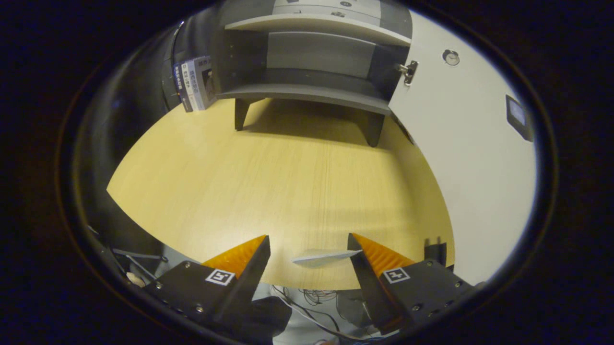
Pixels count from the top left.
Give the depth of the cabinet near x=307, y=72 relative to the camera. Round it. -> About 35 centimeters
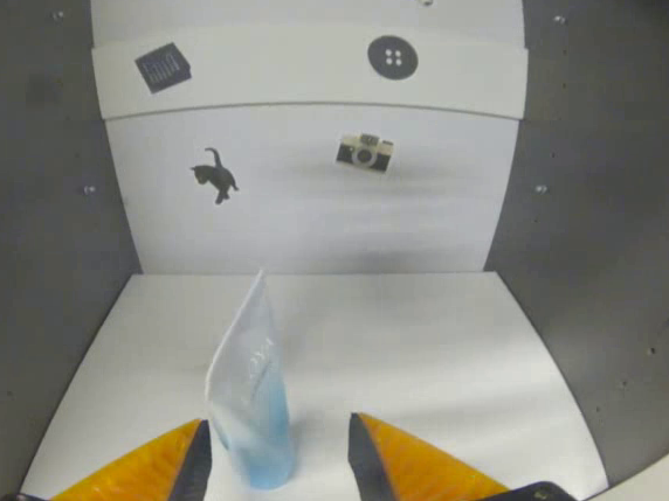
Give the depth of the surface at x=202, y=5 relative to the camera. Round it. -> About 22 centimeters
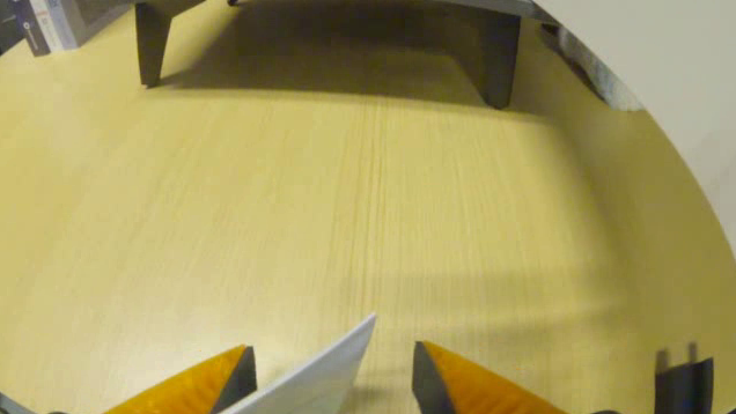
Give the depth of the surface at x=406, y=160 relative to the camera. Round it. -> About 27 centimeters
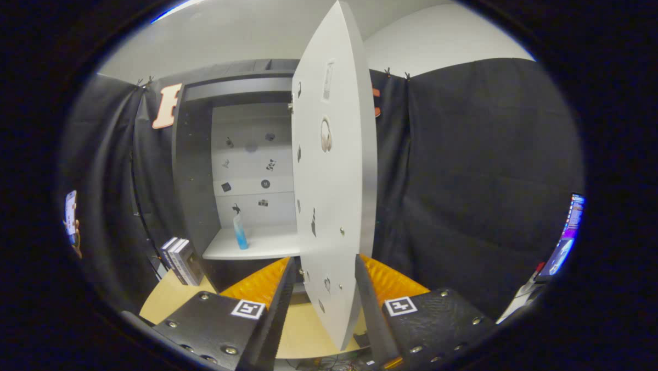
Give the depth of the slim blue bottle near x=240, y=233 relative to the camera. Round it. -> About 51 centimeters
